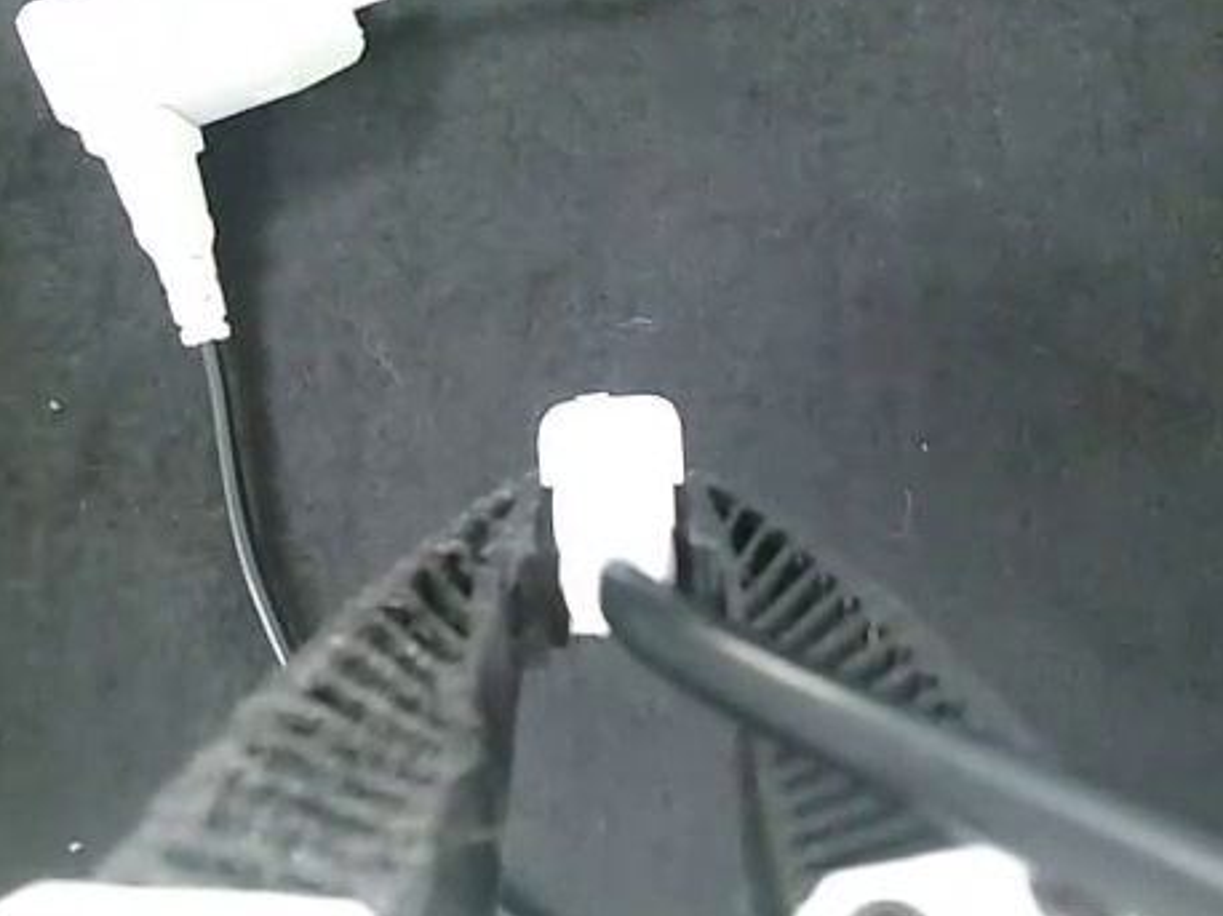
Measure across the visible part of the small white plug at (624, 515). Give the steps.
Actual size ≈ 1.2 cm
Edges: (554, 515), (674, 515)
Apparent size = 674 - 554 = 120 px
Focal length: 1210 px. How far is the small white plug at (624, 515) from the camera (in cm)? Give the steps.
Depth = focal length · actual size / apparent size = 1210 · 1.2 / 120 = 12.1 cm
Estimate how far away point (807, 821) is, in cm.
8.4
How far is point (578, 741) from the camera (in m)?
0.208
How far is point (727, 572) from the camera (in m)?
0.114
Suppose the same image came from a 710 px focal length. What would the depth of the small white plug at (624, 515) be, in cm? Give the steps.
Depth = focal length · actual size / apparent size = 710 · 1.2 / 120 = 7.1 cm
